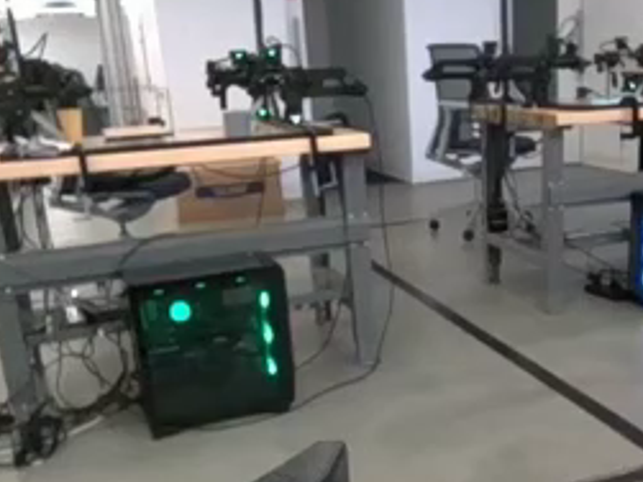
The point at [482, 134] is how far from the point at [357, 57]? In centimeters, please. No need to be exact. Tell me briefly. That's roughly 293cm.
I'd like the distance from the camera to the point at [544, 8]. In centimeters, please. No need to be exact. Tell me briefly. 551cm, roughly.
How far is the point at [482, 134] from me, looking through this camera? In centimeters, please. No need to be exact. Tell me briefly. About 357cm.
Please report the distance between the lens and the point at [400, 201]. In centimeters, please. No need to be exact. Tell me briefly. It's 562cm away.
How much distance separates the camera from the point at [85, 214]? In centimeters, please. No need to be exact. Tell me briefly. Estimated at 292cm.
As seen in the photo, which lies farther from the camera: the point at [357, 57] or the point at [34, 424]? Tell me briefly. The point at [357, 57] is further away.
